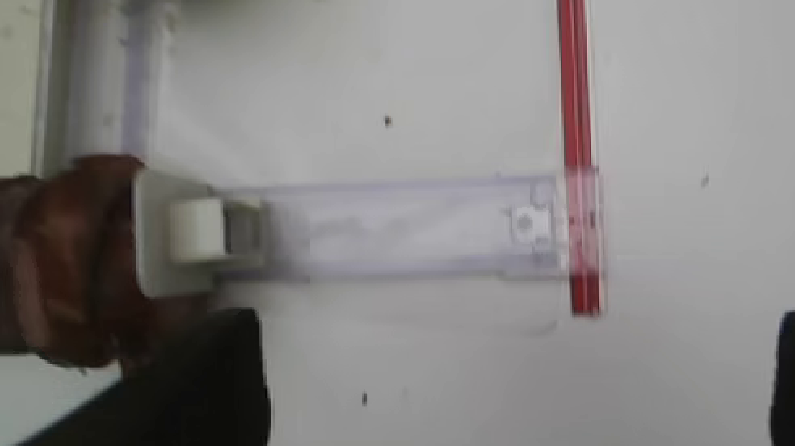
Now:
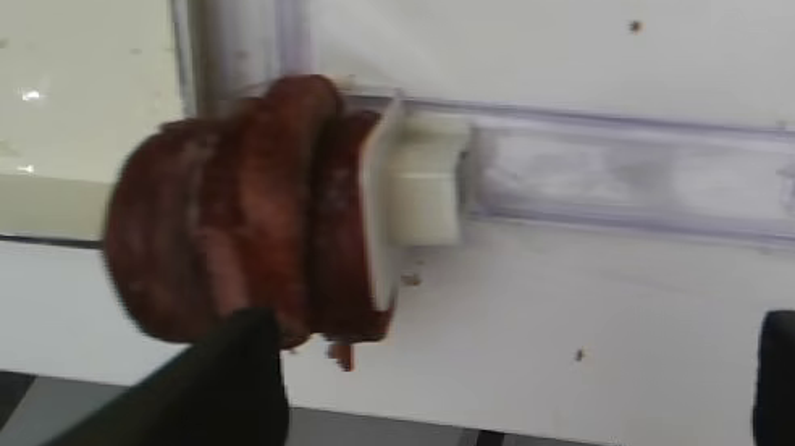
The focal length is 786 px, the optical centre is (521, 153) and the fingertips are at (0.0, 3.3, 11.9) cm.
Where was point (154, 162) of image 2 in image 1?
out of view
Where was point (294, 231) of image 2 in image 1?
[84, 236]
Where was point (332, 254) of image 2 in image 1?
[115, 261]
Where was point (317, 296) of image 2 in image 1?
[98, 291]
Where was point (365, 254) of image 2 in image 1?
[134, 251]
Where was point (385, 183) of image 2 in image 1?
[162, 214]
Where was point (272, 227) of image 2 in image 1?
[64, 229]
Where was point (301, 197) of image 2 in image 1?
[95, 219]
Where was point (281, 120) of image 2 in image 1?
[87, 167]
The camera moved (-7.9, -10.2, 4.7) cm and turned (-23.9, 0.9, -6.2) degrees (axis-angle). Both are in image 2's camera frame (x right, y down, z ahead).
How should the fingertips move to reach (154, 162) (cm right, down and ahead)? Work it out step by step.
Same point in image 1: out of view, so can't triangulate
Estimated depth ≈ 16.7 cm
Right of the camera = (x - centre x) * depth / focal length = (154 - 521) * 16.7 / 786 = -7.8 cm
Down from the camera = (y - centre y) * depth / focal length = (162 - 153) * 16.7 / 786 = 0.2 cm
Offset = (right, down, depth) - fingertips = (-7.8, 0.2, 16.7) - (0.0, 3.3, 11.9) = (-7.8, -3.1, 4.8) cm
Between the fingers? no
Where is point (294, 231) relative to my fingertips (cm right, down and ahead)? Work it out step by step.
Same point in image 1: (84, 236)
Lens distortion: small
Without the rotation = (84, 236) rotated by (23.9, -0.9, 6.2) degrees = (53, -154)
Parallax in y = -154 - 231 = -385 px
Pixels from centre = -154 - 153 = -307 px
Depth = (focal length * move down - pixels from centre * move ahead) / parallax = (786 * (-10.2) - (-307) * 4.7) / (-385) = (-8017.2 - (-1442.9)) / (-385) = -6574.3 / (-385) = 17.1 cm
Right of the camera = (x - centre x) * depth / focal length = (294 - 521) * 17.1 / 786 = -4.9 cm
Down from the camera = (y - centre y) * depth / focal length = (231 - 153) * 17.1 / 786 = 1.7 cm
Offset = (right, down, depth) - fingertips = (-4.9, 1.7, 17.1) - (0.0, 3.3, 11.9) = (-4.9, -1.6, 5.2) cm
Between the fingers? no
